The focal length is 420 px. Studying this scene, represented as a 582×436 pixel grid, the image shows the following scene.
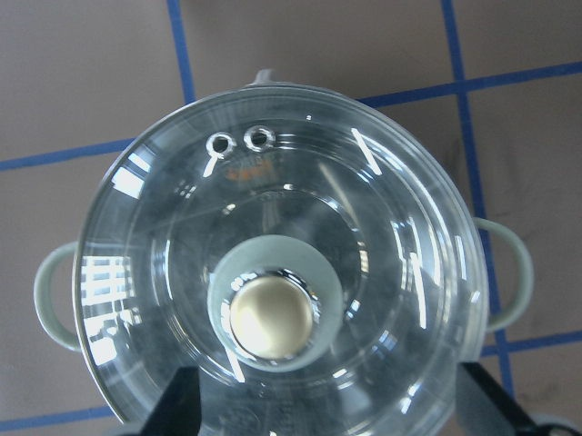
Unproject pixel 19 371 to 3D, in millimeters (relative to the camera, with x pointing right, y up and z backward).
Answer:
(-266, -151, -401)

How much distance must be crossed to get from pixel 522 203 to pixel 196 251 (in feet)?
0.97

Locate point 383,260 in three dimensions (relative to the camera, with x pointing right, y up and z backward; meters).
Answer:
(0.060, -0.031, -0.291)

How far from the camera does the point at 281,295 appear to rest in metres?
0.19

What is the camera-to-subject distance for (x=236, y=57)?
0.38 m

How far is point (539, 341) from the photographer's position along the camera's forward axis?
39.6 cm

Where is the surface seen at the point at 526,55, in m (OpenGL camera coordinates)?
(0.209, 0.145, -0.381)

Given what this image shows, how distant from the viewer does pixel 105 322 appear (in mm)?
266

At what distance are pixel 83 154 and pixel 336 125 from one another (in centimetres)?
25.6

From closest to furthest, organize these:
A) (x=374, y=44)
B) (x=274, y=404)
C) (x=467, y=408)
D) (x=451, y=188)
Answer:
(x=467, y=408) < (x=451, y=188) < (x=274, y=404) < (x=374, y=44)

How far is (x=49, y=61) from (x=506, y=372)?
0.52 meters

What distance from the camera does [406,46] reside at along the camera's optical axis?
38.1 centimetres

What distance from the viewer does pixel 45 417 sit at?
40.2 cm

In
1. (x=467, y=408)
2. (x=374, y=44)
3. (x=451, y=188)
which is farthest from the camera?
(x=374, y=44)

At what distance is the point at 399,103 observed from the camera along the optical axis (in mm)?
383

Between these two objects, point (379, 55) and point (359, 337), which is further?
point (379, 55)

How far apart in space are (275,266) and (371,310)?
0.403 feet

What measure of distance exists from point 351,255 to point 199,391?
0.18m

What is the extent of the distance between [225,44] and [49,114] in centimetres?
17.5

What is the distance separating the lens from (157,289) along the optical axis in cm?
29.3

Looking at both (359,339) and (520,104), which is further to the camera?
(520,104)

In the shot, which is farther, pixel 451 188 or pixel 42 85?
pixel 42 85

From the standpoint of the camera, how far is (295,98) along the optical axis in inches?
9.96
